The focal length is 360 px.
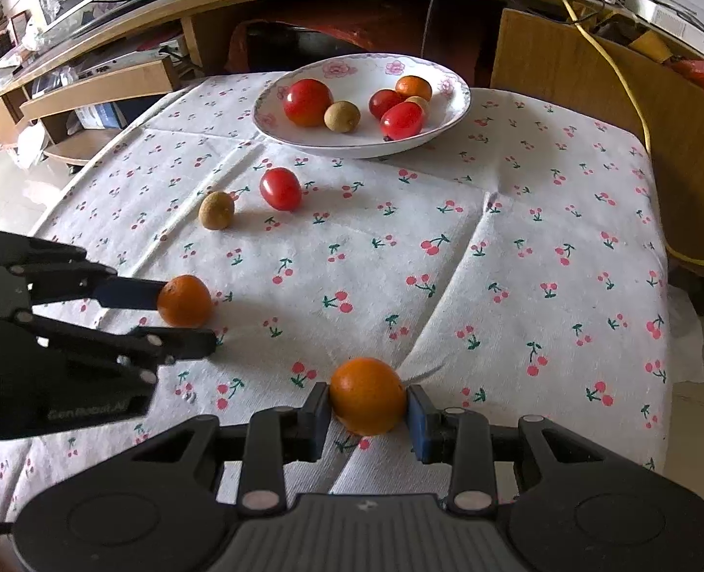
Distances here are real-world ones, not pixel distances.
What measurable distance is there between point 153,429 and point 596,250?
0.286 m

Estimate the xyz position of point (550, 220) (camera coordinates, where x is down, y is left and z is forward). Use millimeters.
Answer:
(-45, -131, 211)

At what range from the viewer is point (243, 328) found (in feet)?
0.637

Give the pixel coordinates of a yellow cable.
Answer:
(631, 97)

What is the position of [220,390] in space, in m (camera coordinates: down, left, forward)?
(0.054, 0.069, 0.175)

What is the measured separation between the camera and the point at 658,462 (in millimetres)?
119

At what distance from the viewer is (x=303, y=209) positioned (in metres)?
0.240

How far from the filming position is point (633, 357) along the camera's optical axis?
152 mm

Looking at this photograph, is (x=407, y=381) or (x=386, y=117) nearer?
(x=407, y=381)

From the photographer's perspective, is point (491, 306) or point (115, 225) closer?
point (491, 306)

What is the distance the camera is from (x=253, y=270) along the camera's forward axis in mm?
216

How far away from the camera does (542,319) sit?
0.175 metres

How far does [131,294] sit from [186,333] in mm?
52

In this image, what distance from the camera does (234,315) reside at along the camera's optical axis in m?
0.199

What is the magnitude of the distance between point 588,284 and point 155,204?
1.065 feet

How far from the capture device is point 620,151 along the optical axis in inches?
9.59

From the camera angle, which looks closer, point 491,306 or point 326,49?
point 491,306

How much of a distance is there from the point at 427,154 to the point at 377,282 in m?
0.123
